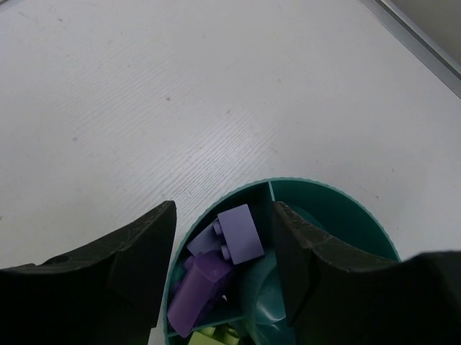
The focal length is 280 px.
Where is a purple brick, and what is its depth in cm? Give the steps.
Pixel: (205, 282)
Edges: (177, 331), (217, 251)
Size in the image = √((217 - 177)² + (331 - 251)²) = 89 px
Actual size ≈ 4.6 cm
Depth = focal length × actual size / size in the image = 280 × 4.6 / 89 = 14.5 cm
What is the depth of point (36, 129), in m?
0.249
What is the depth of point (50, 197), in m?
0.239
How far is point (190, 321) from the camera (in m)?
0.139
